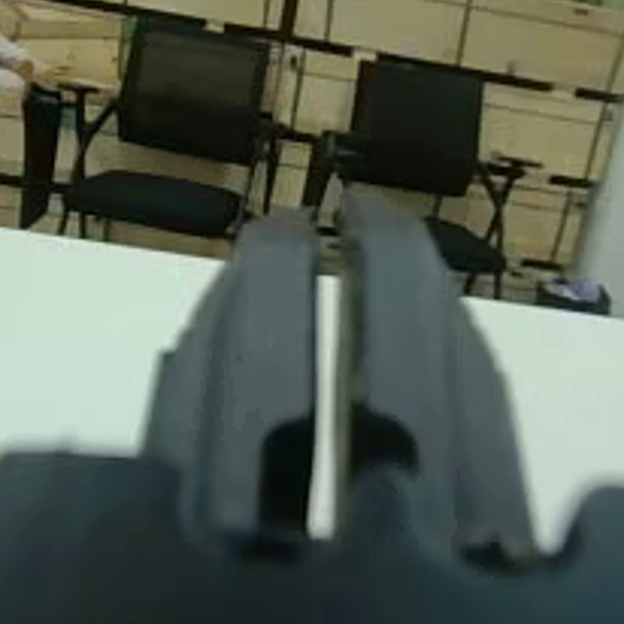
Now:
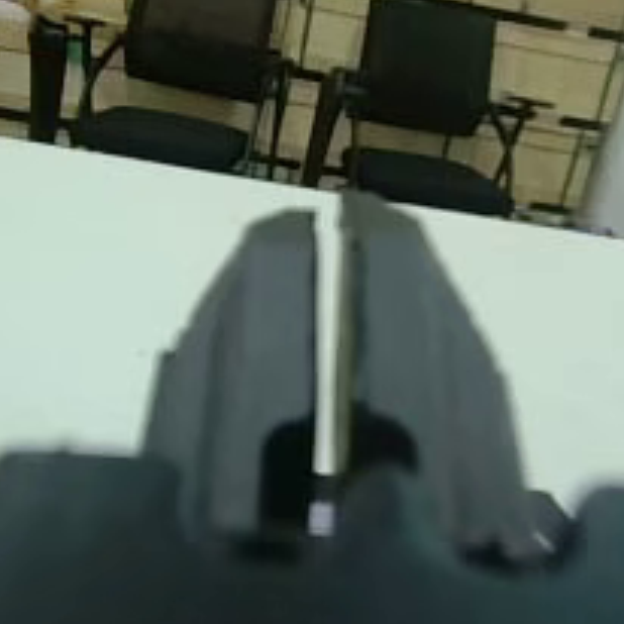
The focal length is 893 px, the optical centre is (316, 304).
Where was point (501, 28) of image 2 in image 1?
[488, 90]
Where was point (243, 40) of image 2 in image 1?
[235, 104]
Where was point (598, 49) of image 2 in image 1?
[584, 110]
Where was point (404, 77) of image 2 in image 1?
[394, 138]
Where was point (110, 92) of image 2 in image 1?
[103, 156]
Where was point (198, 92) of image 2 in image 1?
[191, 155]
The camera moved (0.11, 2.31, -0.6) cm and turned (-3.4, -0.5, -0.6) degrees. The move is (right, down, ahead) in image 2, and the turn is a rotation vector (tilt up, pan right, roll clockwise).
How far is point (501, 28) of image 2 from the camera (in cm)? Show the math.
Same point in image 1: (488, 90)
Lens distortion: small
Without the rotation = (488, 90) rotated by (3.4, 0.5, 0.6) degrees = (502, 35)
Disparity in y = 35 - 28 = 7 px, too small to triangulate
Depth by eye ~ 278.9 cm
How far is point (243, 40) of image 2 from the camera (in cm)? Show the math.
Same point in image 1: (235, 104)
Lens distortion: small
Without the rotation = (235, 104) rotated by (3.4, 0.5, 0.6) degrees = (244, 47)
Disparity in y = 47 - 40 = 7 px, too small to triangulate
Depth by eye ~ 260.3 cm
